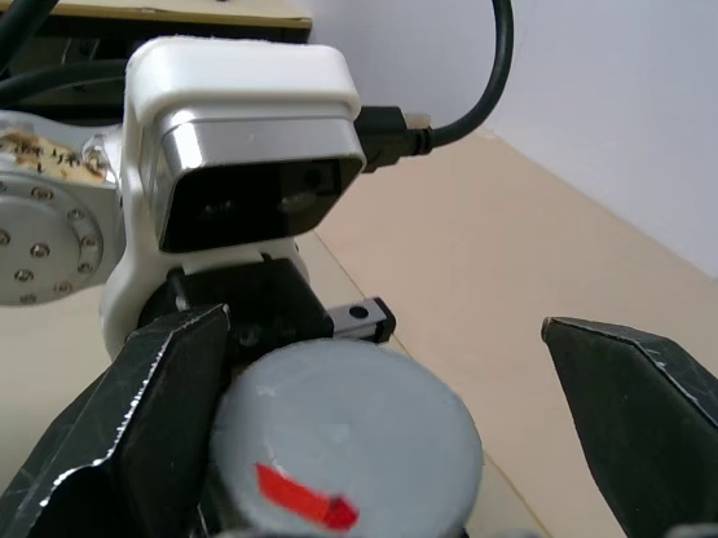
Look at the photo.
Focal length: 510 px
Prompt: how far away is the spot at pixel (230, 74) from the camera in this shot
(Unit: cm) Roughly is fine. Number only.
Response: 9

Prompt: how far away is the spot at pixel (300, 454) from the camera in this shot
(Unit: cm) Roughly is fine. Number only.
Response: 8

Prompt: how far away is the spot at pixel (217, 139) from the camera in this shot
(Unit: cm) Roughly is fine. Number only.
Response: 9

Prompt: how far away is the spot at pixel (3, 194) from the camera in this shot
(Unit: cm) Roughly is fine. Number only.
Response: 14

Prompt: how far away is the spot at pixel (339, 423) from the camera in this shot
(Unit: cm) Roughly is fine. Number only.
Response: 9

